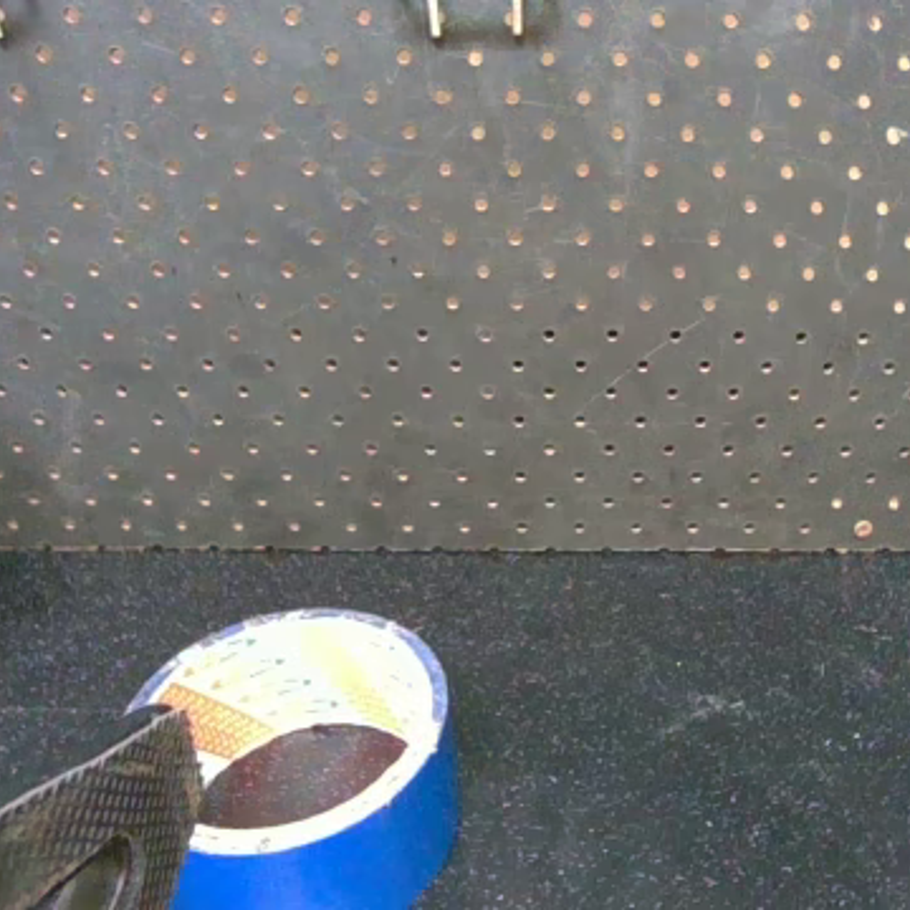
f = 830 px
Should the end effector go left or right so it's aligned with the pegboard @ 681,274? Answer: Easy: right.
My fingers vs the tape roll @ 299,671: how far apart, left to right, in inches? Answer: Around 3.8 in left.
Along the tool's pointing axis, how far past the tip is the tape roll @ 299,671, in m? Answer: Approx. 0.138 m.
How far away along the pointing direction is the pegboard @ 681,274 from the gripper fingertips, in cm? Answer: 25.0 cm more.
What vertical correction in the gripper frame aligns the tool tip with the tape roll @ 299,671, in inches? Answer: Move 4.7 in down.
